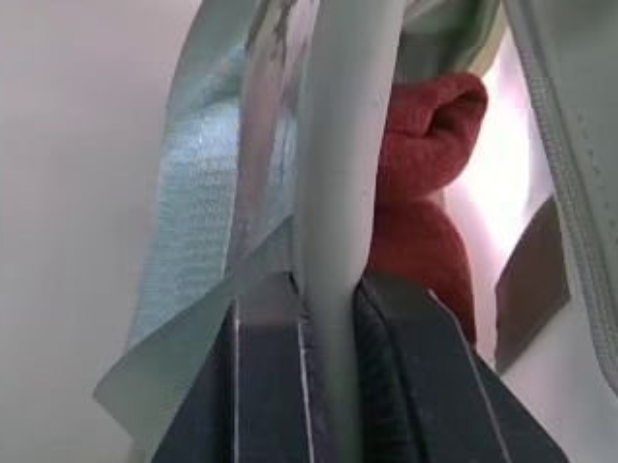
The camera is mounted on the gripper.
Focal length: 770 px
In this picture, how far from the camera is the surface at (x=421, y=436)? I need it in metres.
0.064 meters

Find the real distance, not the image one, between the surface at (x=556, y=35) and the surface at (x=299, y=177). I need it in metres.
0.071 meters

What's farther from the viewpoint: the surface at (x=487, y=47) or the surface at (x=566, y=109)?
The surface at (x=487, y=47)

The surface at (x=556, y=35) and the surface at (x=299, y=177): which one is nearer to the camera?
The surface at (x=299, y=177)

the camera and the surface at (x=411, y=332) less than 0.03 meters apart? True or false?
False

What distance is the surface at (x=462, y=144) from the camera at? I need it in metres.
0.156 meters

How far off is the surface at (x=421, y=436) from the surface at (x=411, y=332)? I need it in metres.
0.014 meters

